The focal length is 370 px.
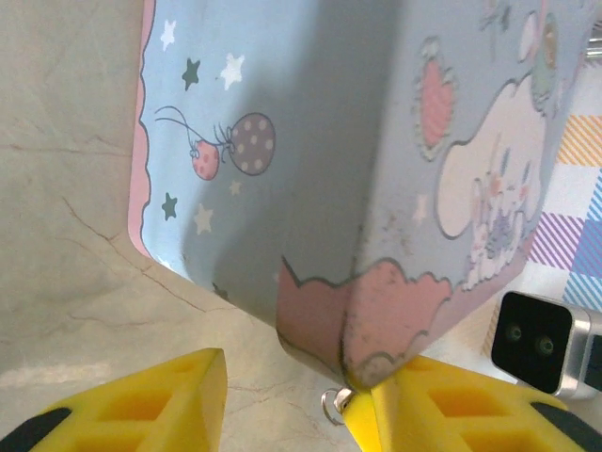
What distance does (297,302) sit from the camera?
0.211ft

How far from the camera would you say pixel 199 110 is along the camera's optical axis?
78mm

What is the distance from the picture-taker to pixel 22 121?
8.0cm

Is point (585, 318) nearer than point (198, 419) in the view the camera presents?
No

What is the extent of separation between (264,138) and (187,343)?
89 mm

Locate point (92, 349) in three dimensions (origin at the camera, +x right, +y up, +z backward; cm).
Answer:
(-5.7, -3.5, -10.3)

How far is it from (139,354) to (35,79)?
0.264 feet

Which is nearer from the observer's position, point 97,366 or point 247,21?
point 247,21

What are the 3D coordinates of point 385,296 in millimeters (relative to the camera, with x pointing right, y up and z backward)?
(15, -12, -64)

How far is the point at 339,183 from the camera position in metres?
0.06

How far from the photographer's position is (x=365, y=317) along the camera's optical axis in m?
0.06

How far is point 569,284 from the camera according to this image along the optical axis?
0.58 meters

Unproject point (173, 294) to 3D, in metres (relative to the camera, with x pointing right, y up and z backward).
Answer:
(-0.040, -0.022, -0.120)

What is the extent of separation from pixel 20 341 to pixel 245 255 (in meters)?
0.06

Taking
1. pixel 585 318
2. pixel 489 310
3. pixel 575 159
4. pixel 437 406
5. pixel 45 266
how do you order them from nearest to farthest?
pixel 437 406, pixel 45 266, pixel 585 318, pixel 489 310, pixel 575 159

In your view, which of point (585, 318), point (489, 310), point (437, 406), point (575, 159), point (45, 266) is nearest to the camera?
point (437, 406)

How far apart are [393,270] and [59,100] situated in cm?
8.3

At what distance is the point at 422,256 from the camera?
0.235 ft

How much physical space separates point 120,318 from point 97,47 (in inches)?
2.86

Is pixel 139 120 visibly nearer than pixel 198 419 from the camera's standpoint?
No

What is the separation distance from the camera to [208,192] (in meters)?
0.08

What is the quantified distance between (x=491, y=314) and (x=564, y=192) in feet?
0.83

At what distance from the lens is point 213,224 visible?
77 millimetres
